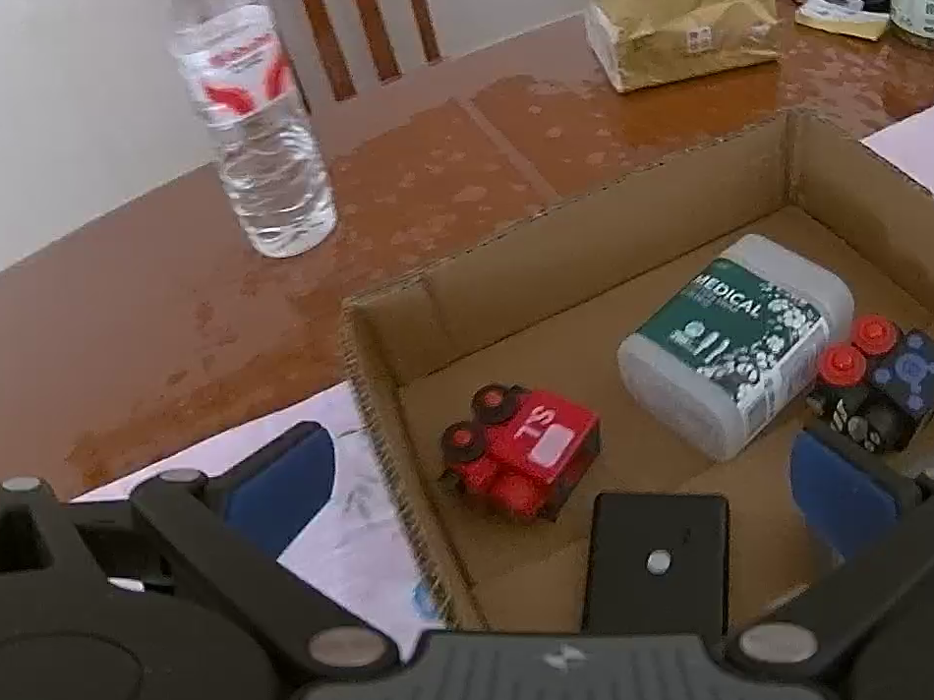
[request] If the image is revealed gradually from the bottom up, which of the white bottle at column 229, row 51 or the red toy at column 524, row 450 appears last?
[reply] the white bottle
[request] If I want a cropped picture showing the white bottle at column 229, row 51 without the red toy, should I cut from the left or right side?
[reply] right
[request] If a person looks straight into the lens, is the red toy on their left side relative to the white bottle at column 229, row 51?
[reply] yes
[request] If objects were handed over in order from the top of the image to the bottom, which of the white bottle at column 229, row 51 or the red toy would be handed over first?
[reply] the white bottle
